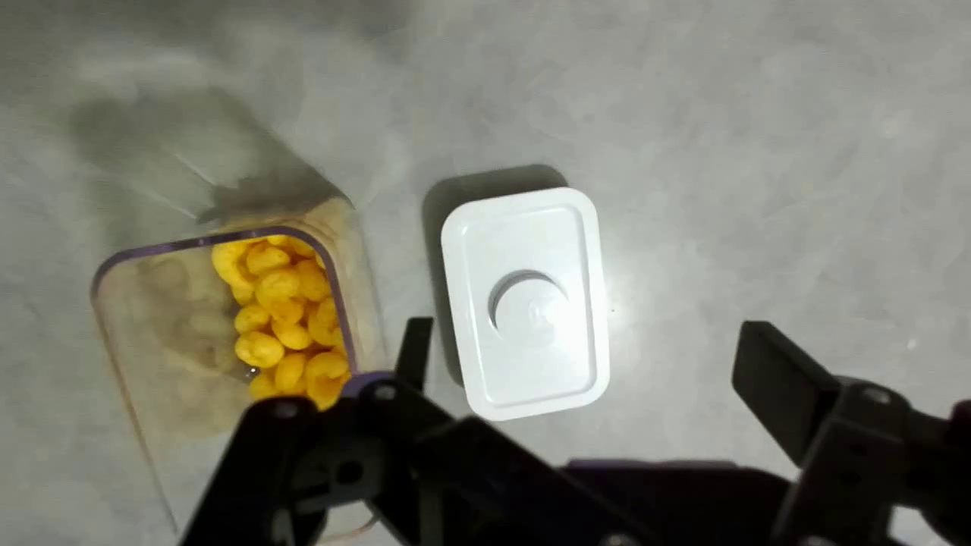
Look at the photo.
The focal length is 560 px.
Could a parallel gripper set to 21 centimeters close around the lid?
yes
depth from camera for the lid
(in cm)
approx. 42.7 centimeters
